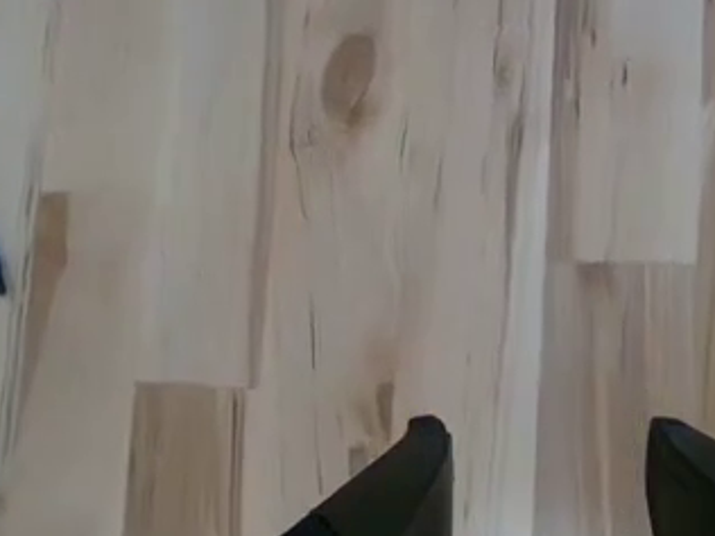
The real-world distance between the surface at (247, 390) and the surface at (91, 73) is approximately 126 millimeters.
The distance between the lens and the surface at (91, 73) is 279 millimeters.
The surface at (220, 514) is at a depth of 235 millimeters.
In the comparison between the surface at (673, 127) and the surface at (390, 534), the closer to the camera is the surface at (390, 534).
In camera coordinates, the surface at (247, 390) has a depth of 239 millimeters.
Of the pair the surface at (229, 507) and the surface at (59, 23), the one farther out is the surface at (59, 23).
